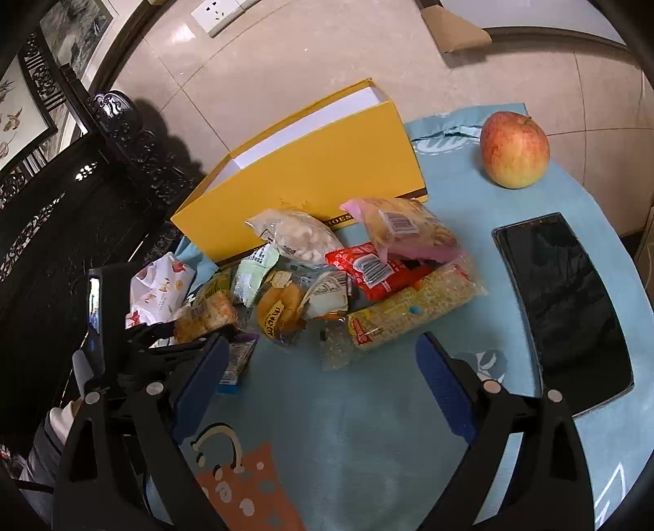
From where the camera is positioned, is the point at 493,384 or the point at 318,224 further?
the point at 318,224

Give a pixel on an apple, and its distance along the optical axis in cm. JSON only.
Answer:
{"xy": [514, 150], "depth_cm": 15.6}

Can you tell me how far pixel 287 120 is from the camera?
15.69 inches

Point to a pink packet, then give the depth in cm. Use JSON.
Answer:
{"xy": [404, 228], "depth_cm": 17.5}

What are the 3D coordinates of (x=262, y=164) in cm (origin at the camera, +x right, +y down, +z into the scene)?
(-6.3, -10.6, 23.8)

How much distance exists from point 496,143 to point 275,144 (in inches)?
15.25

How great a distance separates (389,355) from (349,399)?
0.139 ft

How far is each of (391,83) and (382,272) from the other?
0.363m

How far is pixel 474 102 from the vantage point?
32.1 cm

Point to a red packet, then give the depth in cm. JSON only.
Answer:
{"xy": [376, 269], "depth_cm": 18.9}

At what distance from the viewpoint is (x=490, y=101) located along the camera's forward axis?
307 millimetres

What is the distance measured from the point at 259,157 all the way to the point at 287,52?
22.2 cm

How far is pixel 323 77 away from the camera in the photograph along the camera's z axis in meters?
0.349

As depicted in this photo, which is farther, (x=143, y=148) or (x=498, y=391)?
(x=143, y=148)

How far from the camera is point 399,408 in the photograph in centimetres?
13.8

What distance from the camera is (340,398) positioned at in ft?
0.533

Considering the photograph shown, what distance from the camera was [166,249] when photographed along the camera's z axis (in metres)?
0.480

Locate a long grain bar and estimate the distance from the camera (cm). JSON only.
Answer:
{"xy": [416, 306], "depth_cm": 15.7}

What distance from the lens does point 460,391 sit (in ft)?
0.222

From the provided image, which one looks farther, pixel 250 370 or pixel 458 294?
pixel 250 370

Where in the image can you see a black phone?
[563,302]

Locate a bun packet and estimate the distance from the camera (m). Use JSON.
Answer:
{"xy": [282, 310], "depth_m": 0.219}

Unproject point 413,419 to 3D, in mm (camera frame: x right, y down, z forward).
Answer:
(56, 94, 128)
